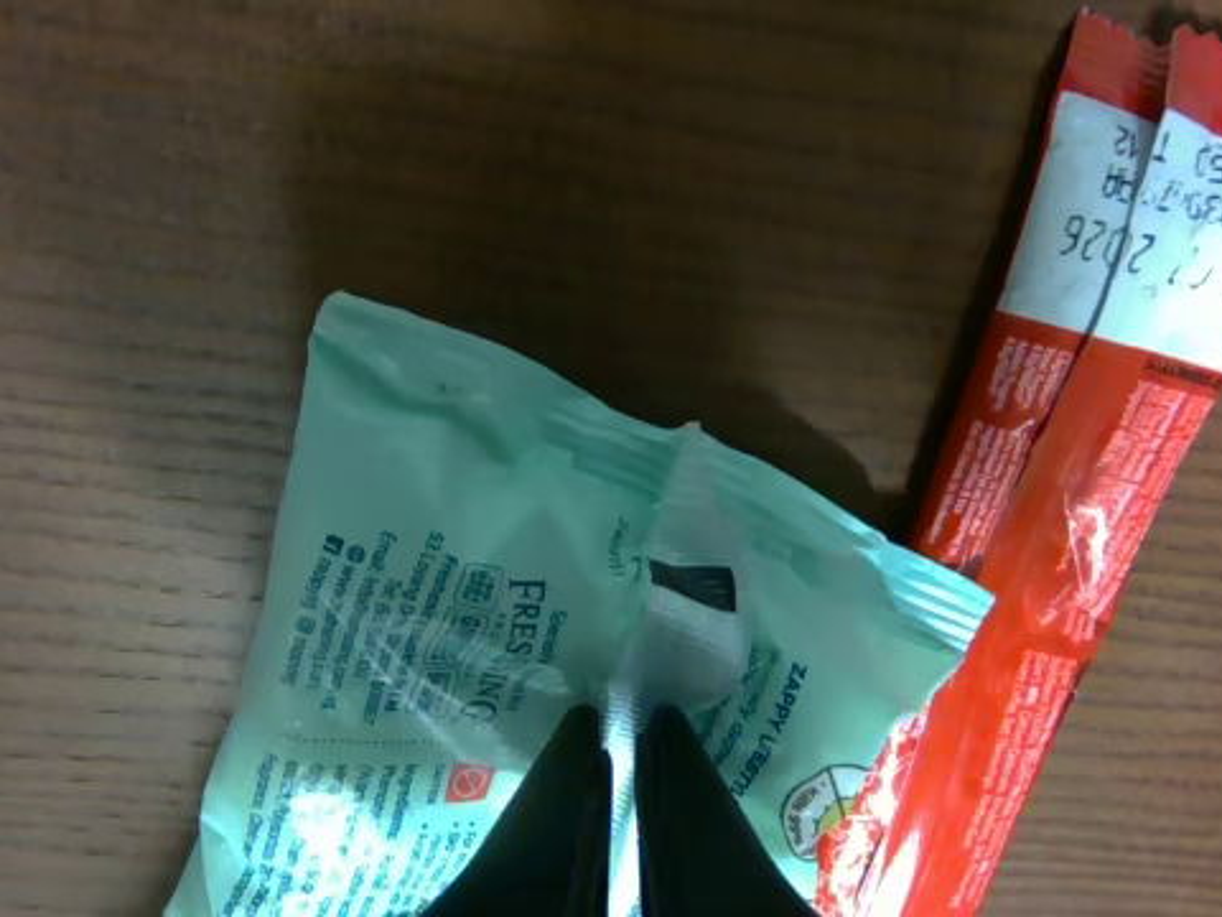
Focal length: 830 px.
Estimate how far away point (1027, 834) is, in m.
0.128
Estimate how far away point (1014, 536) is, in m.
0.097
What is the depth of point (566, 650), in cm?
9.2
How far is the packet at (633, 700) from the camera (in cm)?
9.4
